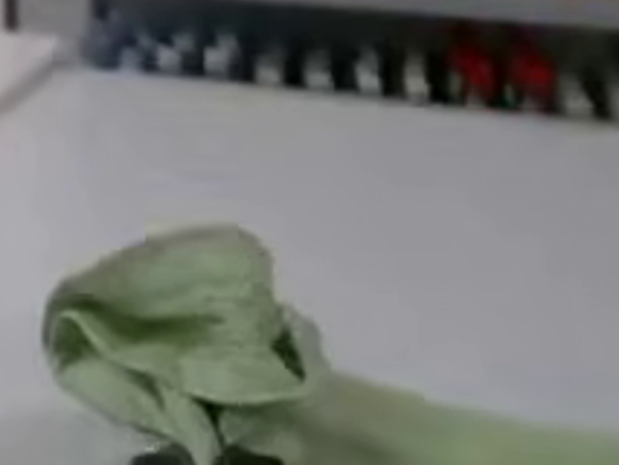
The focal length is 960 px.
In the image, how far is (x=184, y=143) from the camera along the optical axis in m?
0.519

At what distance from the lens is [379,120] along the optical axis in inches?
22.97

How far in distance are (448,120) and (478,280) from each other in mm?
203

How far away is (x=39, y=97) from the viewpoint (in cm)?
56.7

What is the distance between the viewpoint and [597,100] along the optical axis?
1487mm

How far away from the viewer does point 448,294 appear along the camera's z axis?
0.396 m

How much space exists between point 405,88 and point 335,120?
894 mm

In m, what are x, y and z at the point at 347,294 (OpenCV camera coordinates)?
(0.013, 0.025, 0.387)

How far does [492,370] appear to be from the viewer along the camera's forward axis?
34.9 cm

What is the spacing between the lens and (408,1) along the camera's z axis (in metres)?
1.368

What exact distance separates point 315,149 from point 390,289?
0.152m

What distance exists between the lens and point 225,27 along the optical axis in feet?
5.312

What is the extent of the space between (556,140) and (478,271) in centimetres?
18.6

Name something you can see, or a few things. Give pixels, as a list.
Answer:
- green cloth [190,344]

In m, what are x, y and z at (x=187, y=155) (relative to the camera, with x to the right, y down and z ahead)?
(-0.066, -0.040, 0.501)
